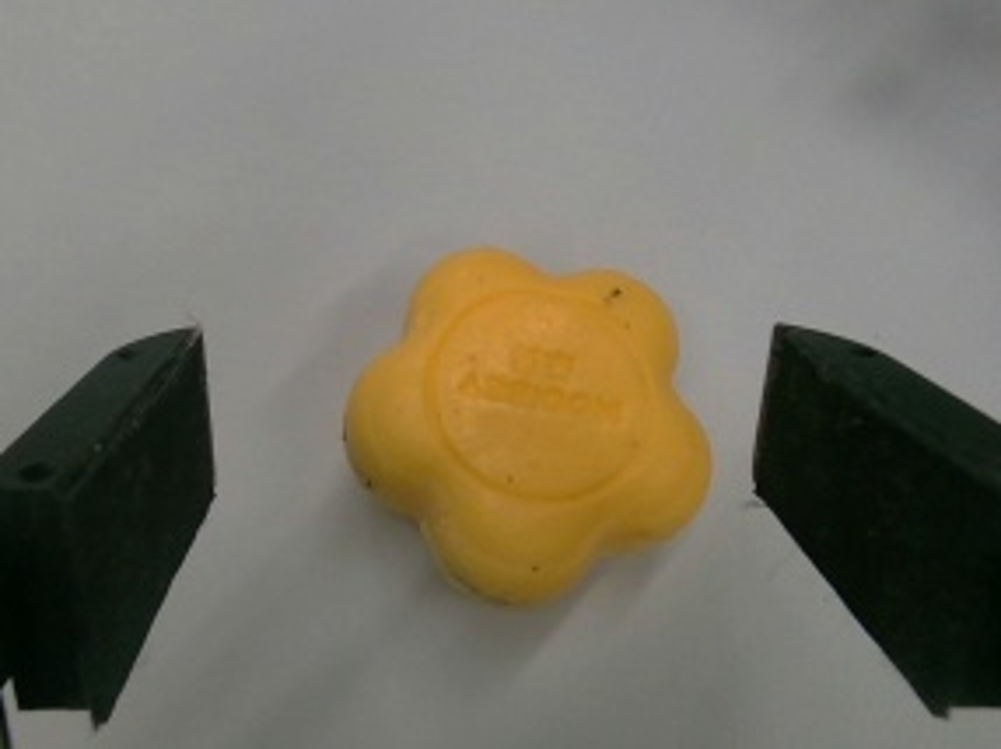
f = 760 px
[request] Tell me if the yellow flower-shaped soap seen at (x=526, y=439) would slide into a 100mm opening without touching the sides.
[reply] Yes.
